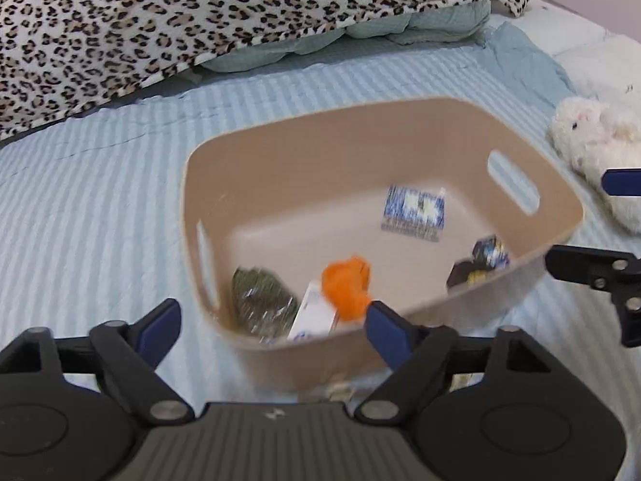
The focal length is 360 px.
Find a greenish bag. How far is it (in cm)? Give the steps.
Location: (262, 300)
Opposite edges: (231, 292), (295, 317)
Size in the image = sqrt((295 - 231)**2 + (317 - 292)**2) = 69 px
Physical size ~ 5.8 cm
Distance = focal length * physical size / size in the image = 360 * 5.8 / 69 = 30.3 cm
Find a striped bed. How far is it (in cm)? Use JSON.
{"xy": [48, 213], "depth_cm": 40.9}
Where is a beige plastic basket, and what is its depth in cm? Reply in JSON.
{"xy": [443, 131], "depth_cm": 34.7}
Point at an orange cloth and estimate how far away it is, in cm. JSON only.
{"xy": [347, 286], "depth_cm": 28.6}
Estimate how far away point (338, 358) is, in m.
0.197
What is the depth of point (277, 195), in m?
0.358
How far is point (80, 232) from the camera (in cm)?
38.0
